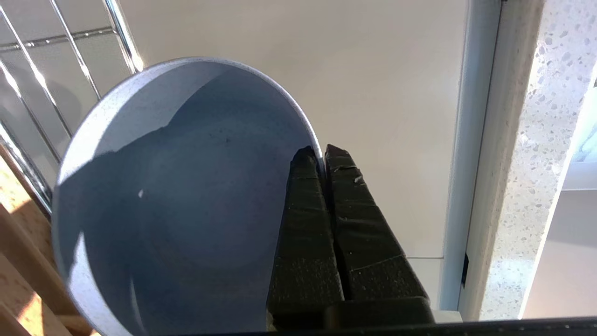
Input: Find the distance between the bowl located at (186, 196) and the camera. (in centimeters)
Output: approximately 17.7 centimeters
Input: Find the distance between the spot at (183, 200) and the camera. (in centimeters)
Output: approximately 17.7 centimeters
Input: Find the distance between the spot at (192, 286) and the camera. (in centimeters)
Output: approximately 16.4 centimeters
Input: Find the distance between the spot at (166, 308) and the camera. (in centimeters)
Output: approximately 15.2 centimeters
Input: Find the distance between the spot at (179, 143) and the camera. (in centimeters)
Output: approximately 17.5 centimeters
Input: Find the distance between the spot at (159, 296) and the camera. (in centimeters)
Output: approximately 15.6 centimeters
